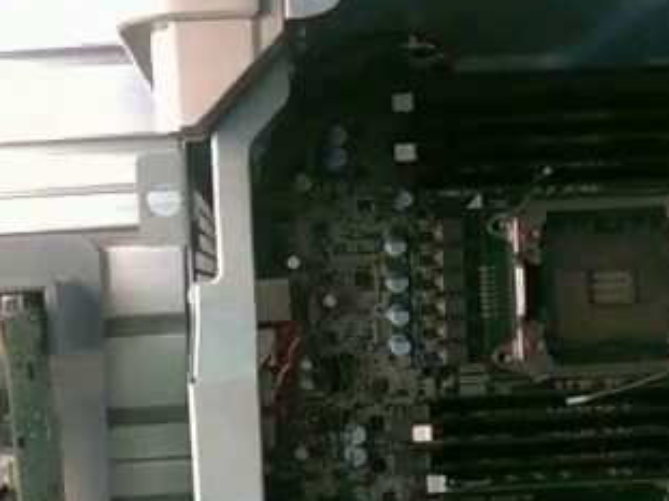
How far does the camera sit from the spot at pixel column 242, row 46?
approximately 21.2 cm
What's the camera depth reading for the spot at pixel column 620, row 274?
approximately 36.4 cm
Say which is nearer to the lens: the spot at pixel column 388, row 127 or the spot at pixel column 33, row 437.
the spot at pixel column 33, row 437
